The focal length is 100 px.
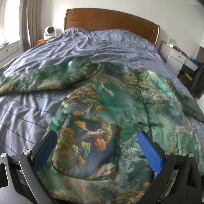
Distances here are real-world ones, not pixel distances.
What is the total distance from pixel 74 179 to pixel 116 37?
4.997 feet

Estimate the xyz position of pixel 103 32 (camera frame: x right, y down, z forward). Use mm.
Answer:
(42, -1114, 1253)

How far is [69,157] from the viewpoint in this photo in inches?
6.29

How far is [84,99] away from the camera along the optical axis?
272 mm

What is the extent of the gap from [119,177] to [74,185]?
8.8cm

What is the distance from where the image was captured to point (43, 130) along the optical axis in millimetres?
205

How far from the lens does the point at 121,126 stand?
232mm

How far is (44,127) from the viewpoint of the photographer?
0.690ft

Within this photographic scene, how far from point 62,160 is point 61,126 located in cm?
7.8

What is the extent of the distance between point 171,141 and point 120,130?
0.159 metres

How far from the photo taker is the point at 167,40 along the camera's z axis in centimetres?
137.9

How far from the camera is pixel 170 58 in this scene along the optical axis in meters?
1.285

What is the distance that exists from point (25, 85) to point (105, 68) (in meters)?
0.349

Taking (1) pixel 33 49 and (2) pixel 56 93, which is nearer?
(2) pixel 56 93

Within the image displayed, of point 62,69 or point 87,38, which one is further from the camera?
point 87,38

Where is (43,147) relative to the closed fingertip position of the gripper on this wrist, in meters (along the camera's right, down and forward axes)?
(-0.046, 0.005, -0.060)

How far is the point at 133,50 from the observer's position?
1.022 metres

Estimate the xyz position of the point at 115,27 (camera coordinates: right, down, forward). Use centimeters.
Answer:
(26.3, -132.0, 132.2)

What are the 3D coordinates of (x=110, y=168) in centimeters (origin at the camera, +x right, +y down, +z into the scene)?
(1.9, 13.2, 15.8)

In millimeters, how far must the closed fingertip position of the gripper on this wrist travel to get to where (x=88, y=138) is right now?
82

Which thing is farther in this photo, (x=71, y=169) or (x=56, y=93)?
(x=56, y=93)

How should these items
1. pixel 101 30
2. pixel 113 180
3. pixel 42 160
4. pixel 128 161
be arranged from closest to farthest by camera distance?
pixel 42 160
pixel 113 180
pixel 128 161
pixel 101 30

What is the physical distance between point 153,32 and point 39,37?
239.9 centimetres

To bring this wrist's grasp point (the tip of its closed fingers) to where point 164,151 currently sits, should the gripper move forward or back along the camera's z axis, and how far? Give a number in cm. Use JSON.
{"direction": "back", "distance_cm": 6.4}

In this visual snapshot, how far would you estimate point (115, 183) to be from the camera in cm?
13.8

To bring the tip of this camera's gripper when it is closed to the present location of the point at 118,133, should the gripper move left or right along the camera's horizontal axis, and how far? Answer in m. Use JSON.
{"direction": "right", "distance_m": 0.045}

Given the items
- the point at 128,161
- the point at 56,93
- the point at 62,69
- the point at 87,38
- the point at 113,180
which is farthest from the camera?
the point at 87,38
